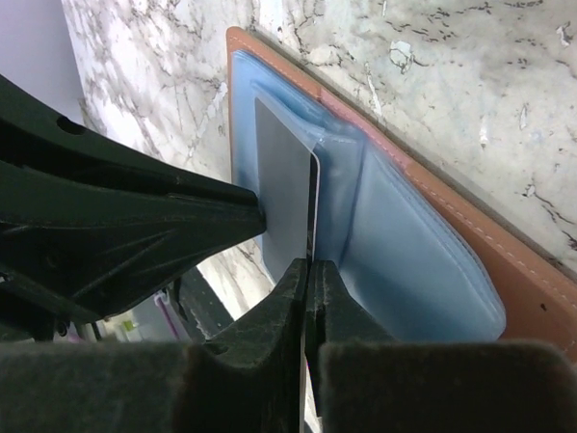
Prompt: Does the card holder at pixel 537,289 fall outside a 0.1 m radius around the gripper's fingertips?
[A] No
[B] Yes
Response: [A]

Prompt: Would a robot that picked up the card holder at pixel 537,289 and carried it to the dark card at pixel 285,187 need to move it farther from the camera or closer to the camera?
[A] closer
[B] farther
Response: [B]

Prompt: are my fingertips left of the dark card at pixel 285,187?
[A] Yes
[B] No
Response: [B]

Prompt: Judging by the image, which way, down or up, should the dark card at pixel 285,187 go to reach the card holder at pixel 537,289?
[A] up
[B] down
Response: [B]

